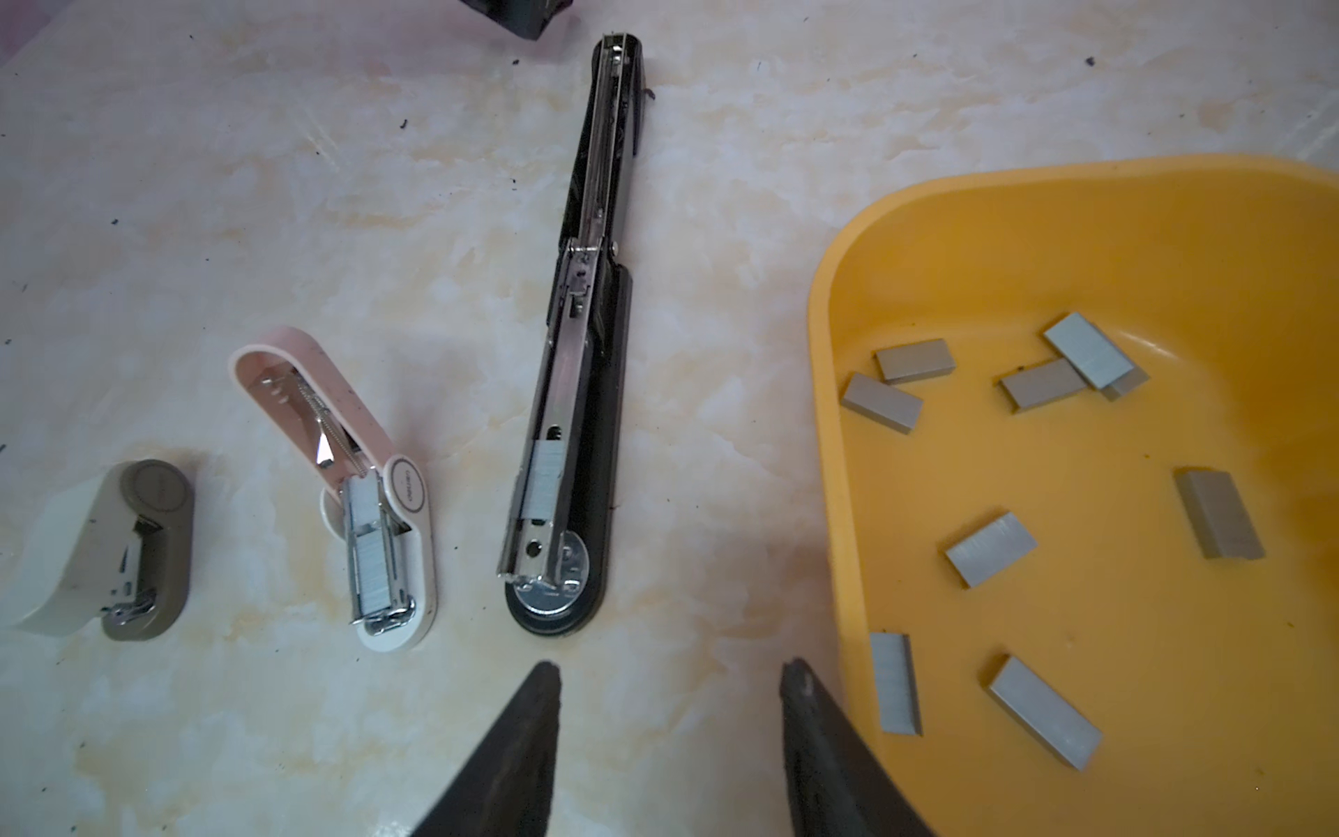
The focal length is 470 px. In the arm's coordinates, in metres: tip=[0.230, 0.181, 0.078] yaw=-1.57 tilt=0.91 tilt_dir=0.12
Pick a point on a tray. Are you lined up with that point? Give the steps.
Tray: pixel (1086, 217)
Going straight down, the gripper lands at: (691, 673)
Offset right in the image ≈ 0.132 m
Offset up in the image ≈ 0.121 m
Image right, in the arm's axes = (cos(yaw), sin(yaw)) = (cos(-1.57), sin(-1.57)) = (0.001, -1.000)
Image up, in the arm's axes = (-sin(yaw), cos(yaw)) = (1.000, 0.001)
Move = offset right × image right + offset up × image up = 0.132 × (0.001, -1.000) + 0.121 × (1.000, 0.001) = (0.121, -0.132) m
New position = tip + move = (0.230, 0.181) + (0.121, -0.132) = (0.351, 0.049) m
Distance to move = √(0.121² + (-0.132)²) = 0.179 m
Lined up (within 0.02 m)? 0.179 ≥ 0.02, so no
